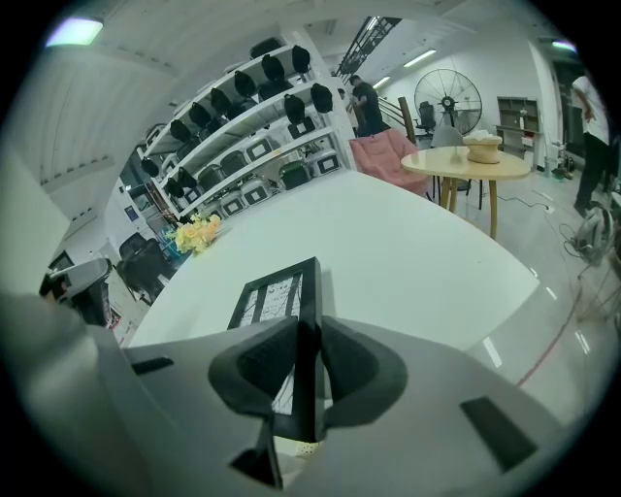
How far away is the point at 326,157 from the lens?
1.36m

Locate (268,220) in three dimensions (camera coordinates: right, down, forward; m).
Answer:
(-0.130, -0.078, 0.442)

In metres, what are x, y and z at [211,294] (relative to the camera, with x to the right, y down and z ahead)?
(-0.192, 0.095, 0.245)

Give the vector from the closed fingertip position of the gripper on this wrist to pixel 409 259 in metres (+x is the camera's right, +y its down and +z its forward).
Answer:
(0.117, -0.038, 0.036)

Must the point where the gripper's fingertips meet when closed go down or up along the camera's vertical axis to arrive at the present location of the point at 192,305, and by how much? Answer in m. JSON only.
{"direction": "down", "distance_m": 0.069}

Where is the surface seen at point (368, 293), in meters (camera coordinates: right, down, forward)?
(0.057, 0.047, 0.134)

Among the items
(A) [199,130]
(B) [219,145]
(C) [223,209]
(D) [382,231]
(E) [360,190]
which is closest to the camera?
(D) [382,231]

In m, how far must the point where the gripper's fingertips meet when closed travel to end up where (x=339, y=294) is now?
0.06

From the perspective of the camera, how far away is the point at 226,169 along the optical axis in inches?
53.09

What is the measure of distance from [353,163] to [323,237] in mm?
1262

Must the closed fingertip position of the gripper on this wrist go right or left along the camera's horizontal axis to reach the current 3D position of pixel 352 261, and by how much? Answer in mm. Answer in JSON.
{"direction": "right", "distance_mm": 60}

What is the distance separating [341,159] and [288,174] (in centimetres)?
64.9

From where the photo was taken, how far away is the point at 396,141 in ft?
4.14

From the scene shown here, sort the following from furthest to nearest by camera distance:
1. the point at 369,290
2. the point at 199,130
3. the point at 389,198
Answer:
the point at 199,130 → the point at 389,198 → the point at 369,290

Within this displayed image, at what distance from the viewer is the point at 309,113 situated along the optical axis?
104.9 cm

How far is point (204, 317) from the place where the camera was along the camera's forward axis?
0.643 ft

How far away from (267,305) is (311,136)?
1.34 m

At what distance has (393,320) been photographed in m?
0.10

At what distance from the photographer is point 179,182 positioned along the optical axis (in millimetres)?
1111

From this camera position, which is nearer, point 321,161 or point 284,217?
point 284,217

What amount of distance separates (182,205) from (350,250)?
2284 millimetres

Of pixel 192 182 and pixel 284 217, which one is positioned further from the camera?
pixel 192 182

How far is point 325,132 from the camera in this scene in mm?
1044

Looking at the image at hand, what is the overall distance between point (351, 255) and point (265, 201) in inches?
60.18

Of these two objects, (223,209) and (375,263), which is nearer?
(375,263)

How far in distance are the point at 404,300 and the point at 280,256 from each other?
0.20m

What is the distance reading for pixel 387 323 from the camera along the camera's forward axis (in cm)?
10.4
